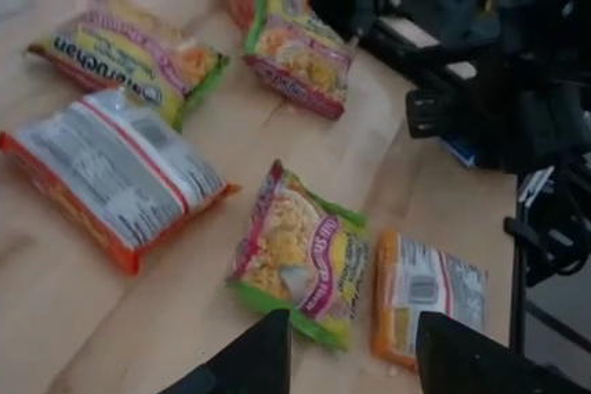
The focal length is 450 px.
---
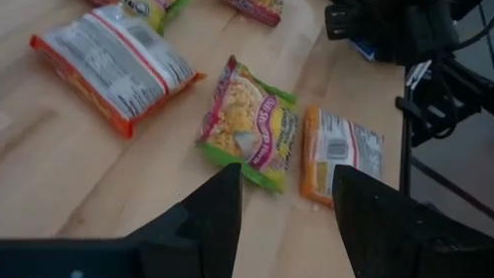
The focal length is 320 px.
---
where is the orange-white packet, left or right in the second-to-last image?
Left
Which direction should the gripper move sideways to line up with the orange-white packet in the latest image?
Left
